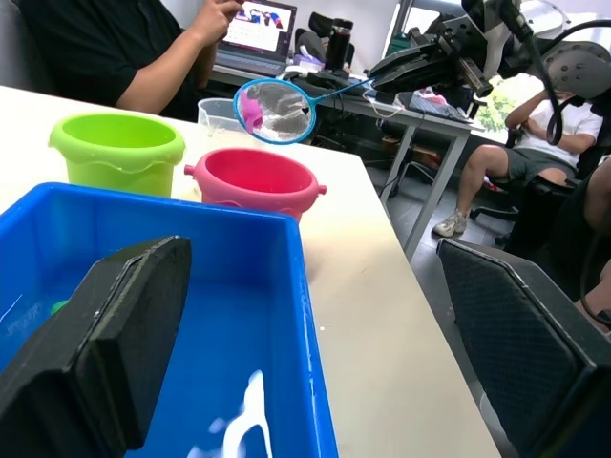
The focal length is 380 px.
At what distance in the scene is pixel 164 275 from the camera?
0.258 feet

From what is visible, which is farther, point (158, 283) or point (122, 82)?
point (122, 82)

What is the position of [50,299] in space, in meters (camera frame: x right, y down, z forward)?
(-0.180, 0.051, 0.265)

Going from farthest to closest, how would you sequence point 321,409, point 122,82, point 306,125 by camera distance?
point 122,82
point 306,125
point 321,409

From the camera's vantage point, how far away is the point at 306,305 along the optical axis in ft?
0.737

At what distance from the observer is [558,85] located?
355 mm

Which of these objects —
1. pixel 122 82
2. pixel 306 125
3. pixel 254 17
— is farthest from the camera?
pixel 254 17

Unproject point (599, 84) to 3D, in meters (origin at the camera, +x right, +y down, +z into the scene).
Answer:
(0.279, -0.135, 0.344)

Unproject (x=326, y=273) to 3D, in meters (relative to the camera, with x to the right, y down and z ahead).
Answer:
(0.025, 0.048, 0.401)

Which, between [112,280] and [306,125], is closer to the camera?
[112,280]

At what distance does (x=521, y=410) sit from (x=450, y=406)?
24.9 cm

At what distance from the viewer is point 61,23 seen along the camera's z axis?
0.777 m

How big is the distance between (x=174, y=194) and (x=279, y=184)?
0.134 meters

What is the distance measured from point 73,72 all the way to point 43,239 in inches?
28.53

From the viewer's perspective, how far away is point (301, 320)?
0.704 ft

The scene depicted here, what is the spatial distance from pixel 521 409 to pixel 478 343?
0.052ft

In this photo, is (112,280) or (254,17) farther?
(254,17)

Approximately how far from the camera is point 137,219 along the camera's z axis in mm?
300

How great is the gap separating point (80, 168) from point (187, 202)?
0.115 m

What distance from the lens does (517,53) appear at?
355mm

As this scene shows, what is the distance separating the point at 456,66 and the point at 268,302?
0.293 metres

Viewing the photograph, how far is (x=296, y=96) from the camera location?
41.6 centimetres

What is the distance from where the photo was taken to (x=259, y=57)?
56.41 inches
